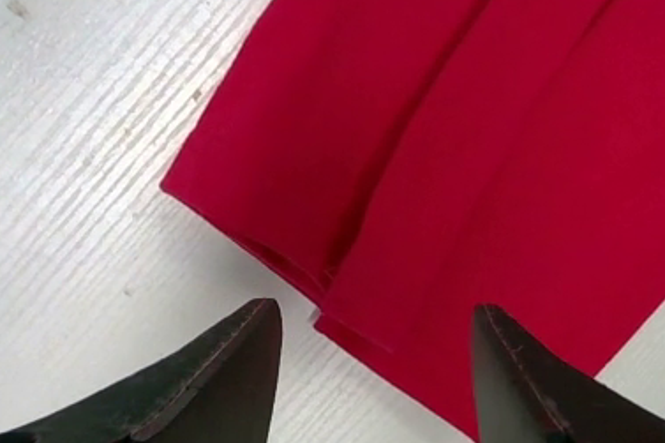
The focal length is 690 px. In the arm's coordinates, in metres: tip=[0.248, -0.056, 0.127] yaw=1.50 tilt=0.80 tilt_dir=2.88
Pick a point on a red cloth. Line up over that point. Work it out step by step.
Red cloth: at (567, 25)
Where the gripper would land: (332, 258)
Gap right in the image ≈ 0.087 m
Gap up in the image ≈ 0.084 m
Image right, in the arm's axes = (cos(yaw), sin(yaw)) = (cos(1.50), sin(1.50)) = (0.071, 0.997)
Image up, in the arm's axes = (-sin(yaw), cos(yaw)) = (-0.997, 0.071)
Move = gap right × image right + gap up × image up = 0.087 × (0.071, 0.997) + 0.084 × (-0.997, 0.071) = (-0.078, 0.093) m
New position = tip + move = (0.248, -0.056) + (-0.078, 0.093) = (0.170, 0.037) m
Length of the move = √((-0.078)² + 0.093²) = 0.121 m
Lined up before the move (within 0.02 m)? 0.121 ≥ 0.02, so no
